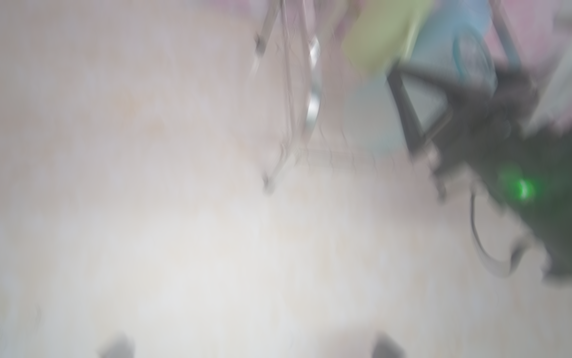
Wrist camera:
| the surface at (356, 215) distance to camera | 16 inches |
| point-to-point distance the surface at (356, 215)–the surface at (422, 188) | 6 inches |
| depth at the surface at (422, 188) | 19 inches |
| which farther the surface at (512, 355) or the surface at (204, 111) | The surface at (512, 355) |
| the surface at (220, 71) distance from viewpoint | 16 inches |
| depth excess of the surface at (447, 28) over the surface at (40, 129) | 5 inches |
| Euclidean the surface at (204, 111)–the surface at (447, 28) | 13 inches |
